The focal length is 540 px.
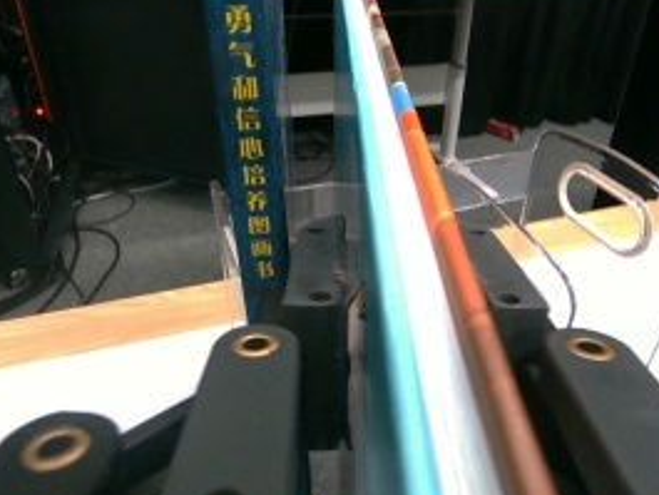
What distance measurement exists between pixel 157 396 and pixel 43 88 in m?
1.675

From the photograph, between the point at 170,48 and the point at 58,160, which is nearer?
the point at 170,48

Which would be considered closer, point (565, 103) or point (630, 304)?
point (630, 304)

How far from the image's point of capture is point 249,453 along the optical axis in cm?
5.4

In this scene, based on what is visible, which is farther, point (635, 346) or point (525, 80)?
point (525, 80)

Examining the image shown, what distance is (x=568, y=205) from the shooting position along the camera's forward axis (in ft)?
1.217

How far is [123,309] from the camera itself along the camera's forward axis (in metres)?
0.453

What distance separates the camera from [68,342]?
0.420 m

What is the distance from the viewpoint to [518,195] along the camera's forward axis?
399mm

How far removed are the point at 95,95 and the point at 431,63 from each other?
115.6cm

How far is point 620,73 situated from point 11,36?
248.9 centimetres

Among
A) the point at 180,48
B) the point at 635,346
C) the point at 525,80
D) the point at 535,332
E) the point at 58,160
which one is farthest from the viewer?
the point at 525,80

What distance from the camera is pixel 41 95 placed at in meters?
1.711

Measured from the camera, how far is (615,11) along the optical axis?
2.286 metres

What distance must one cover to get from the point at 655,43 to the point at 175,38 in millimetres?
1325

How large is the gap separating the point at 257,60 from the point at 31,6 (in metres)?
1.897

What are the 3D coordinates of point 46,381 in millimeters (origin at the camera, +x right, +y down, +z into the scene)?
(-192, 91, 370)

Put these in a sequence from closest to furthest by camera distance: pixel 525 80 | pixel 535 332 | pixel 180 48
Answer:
pixel 535 332 → pixel 180 48 → pixel 525 80

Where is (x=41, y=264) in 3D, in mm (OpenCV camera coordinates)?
(-782, 47, 1468)

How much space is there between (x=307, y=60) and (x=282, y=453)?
190.4 centimetres

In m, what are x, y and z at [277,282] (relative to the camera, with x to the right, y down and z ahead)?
(-0.008, 0.005, 0.086)

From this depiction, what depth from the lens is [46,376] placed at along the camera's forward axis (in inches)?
14.65

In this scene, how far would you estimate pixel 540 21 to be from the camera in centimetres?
215.4
